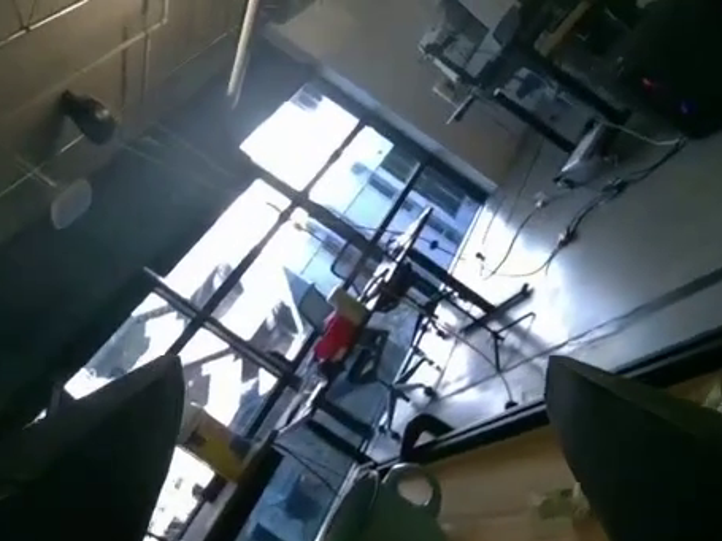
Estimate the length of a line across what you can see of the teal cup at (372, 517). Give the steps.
Physical size ≈ 12.3 cm
Opposite edges: (334, 517), (437, 517)
Apparent size = 437 − 334 = 103 px
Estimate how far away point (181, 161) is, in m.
3.99
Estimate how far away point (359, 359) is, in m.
3.70
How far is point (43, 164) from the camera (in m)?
3.25
